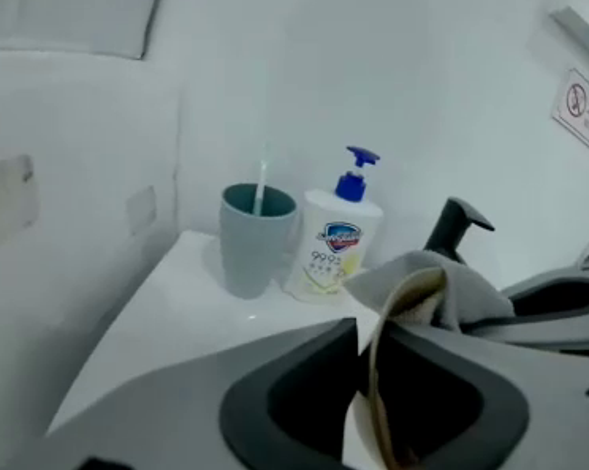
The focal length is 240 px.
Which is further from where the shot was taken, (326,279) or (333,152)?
(333,152)

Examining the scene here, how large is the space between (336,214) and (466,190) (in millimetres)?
258

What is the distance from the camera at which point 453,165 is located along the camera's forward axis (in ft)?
1.019

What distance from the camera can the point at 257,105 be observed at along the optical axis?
1.056 feet

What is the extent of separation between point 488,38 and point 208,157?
1.571 feet

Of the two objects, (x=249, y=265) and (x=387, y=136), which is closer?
(x=249, y=265)

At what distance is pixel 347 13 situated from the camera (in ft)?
0.794

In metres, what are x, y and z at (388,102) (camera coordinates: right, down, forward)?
(0.126, -0.191, 0.289)

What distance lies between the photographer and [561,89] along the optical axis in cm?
20.3

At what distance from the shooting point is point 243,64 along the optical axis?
0.298 metres

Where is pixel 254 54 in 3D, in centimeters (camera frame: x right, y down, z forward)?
(-7.0, -24.6, 28.9)

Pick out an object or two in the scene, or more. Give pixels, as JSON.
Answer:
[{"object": "brown bowl", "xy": [377, 397]}]

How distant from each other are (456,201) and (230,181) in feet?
1.081

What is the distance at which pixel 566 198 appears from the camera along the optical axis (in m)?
0.284

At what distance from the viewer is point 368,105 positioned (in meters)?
0.297

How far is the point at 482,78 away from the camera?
0.790 feet

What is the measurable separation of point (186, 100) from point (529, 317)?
45.2 cm

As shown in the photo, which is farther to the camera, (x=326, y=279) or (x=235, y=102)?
(x=235, y=102)
